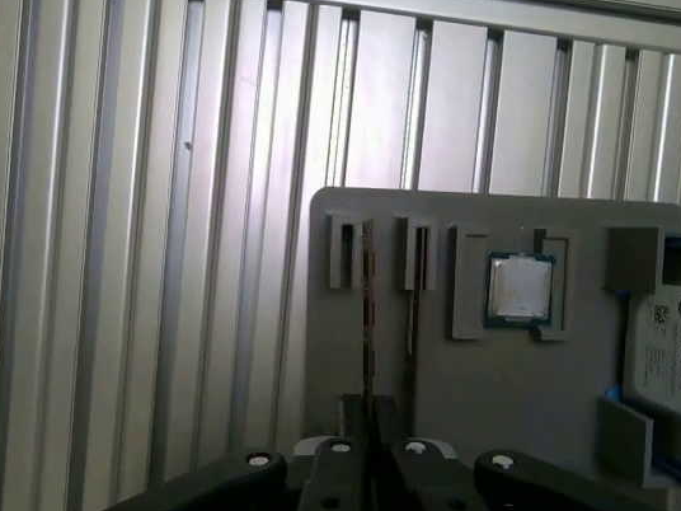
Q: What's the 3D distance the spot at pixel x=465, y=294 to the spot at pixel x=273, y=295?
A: About 3.9 inches
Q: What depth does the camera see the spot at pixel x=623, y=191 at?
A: About 11.0 inches
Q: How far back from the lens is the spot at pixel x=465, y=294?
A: About 10.0 inches
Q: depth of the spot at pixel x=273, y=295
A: About 10.3 inches
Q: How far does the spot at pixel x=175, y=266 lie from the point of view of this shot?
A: About 10.1 inches
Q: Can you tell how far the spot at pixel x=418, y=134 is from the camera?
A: About 10.5 inches
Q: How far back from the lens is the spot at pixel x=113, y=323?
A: About 10.0 inches
